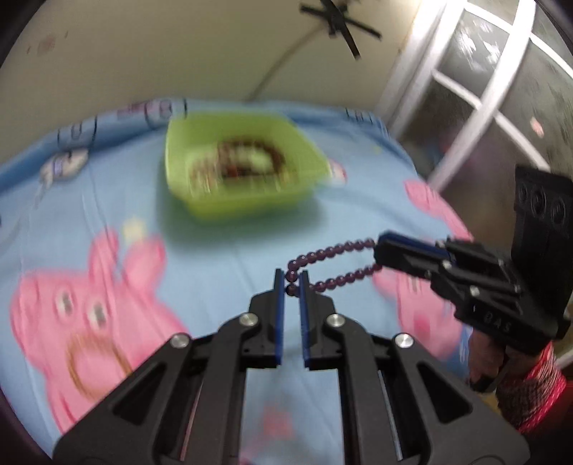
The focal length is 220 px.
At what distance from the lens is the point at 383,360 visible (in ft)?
0.202

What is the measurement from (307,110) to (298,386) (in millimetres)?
444

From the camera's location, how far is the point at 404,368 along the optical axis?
5.0cm

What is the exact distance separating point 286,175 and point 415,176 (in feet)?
1.060

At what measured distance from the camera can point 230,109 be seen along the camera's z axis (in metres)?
0.316

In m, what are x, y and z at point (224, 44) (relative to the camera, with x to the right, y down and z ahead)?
(-0.102, -0.291, 0.250)

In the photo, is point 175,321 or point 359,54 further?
point 359,54

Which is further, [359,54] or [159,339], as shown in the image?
[359,54]

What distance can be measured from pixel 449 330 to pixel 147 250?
0.350 metres

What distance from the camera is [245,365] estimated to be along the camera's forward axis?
63mm

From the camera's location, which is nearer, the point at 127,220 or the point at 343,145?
the point at 127,220

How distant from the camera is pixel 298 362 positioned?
15.1 cm

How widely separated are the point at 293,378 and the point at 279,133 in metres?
0.305

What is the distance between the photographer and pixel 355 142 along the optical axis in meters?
0.432

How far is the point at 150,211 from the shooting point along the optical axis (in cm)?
19.9

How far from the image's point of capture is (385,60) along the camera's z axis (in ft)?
1.329

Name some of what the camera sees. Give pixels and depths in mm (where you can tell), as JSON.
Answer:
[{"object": "bed", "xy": [222, 250], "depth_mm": 197}, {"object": "purple bracelet", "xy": [331, 250]}, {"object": "green bin", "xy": [247, 200], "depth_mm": 208}]

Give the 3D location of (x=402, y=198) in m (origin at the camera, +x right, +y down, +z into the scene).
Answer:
(0.193, -0.050, 0.338)
